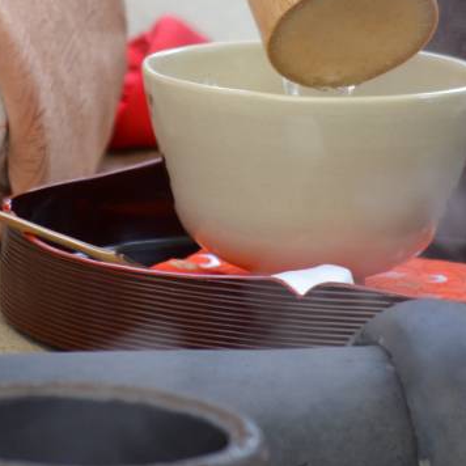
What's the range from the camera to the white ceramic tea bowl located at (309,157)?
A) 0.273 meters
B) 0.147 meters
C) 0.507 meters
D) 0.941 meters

D) 0.941 meters

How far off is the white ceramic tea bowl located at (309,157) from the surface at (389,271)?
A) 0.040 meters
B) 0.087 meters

B) 0.087 meters

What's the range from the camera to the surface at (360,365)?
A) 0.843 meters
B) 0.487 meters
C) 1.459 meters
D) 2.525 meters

A) 0.843 meters

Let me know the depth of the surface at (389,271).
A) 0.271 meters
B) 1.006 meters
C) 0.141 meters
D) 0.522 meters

B) 1.006 meters

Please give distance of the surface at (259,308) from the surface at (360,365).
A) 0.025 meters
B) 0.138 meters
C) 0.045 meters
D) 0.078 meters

D) 0.078 meters

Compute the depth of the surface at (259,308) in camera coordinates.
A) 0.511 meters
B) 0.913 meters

B) 0.913 meters

